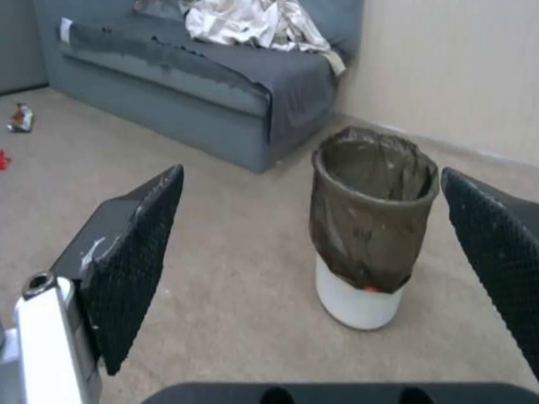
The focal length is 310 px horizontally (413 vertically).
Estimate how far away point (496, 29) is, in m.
1.297
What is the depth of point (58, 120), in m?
1.325
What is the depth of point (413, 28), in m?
1.432
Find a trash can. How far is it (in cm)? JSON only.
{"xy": [376, 184], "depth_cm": 74.0}
